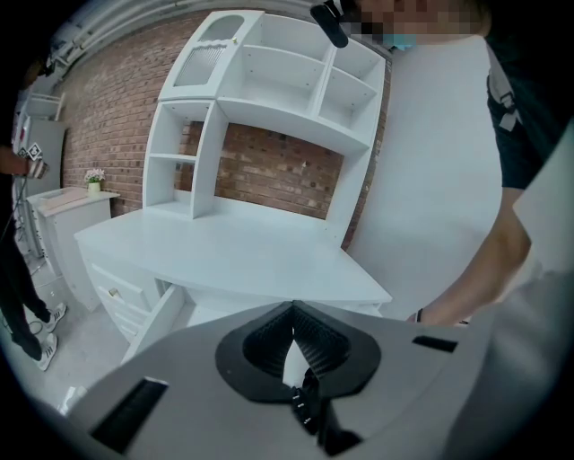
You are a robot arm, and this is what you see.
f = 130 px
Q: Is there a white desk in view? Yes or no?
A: yes
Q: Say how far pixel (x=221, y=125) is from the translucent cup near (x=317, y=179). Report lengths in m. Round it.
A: I can't find the translucent cup in this picture.
